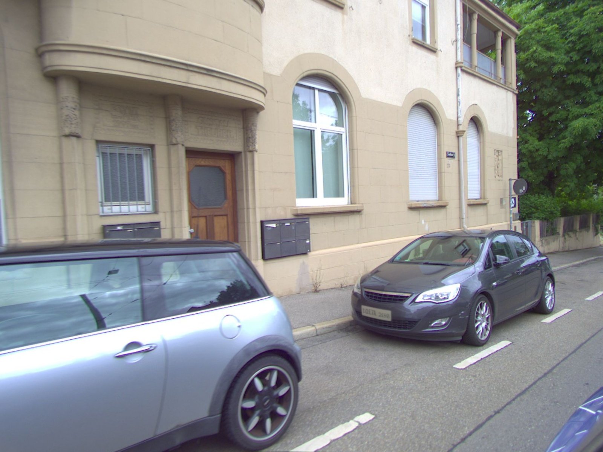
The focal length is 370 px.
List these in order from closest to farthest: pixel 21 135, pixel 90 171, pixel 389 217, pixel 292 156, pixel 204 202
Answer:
pixel 21 135
pixel 90 171
pixel 204 202
pixel 292 156
pixel 389 217

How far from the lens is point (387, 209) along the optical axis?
9.32 metres

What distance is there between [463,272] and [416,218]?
558 centimetres

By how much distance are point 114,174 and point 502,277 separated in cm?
555

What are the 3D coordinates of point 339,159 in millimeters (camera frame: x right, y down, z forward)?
(897, -1513, 8891)

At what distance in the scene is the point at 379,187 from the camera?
29.9ft

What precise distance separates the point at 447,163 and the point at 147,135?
29.3ft

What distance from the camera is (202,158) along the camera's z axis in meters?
6.26

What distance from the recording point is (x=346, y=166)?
868cm

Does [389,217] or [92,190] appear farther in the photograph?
[389,217]

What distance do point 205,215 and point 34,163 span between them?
2.54 meters

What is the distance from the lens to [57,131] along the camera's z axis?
4.62m

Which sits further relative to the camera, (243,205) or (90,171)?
(243,205)

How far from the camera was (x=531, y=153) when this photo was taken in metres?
17.5

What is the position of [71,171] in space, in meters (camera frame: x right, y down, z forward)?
(-2.90, -0.66, 4.63)

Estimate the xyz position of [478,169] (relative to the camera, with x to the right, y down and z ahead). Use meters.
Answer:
(5.79, -1.79, 12.43)

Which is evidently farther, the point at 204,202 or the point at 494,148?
the point at 494,148

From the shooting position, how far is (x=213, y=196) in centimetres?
734

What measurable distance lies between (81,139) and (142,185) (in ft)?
3.32

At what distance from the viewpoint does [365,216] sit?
875cm

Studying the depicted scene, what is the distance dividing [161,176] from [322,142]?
4.05 meters

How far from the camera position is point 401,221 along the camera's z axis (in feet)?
31.9

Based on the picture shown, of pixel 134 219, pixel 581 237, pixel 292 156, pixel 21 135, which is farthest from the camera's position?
pixel 581 237
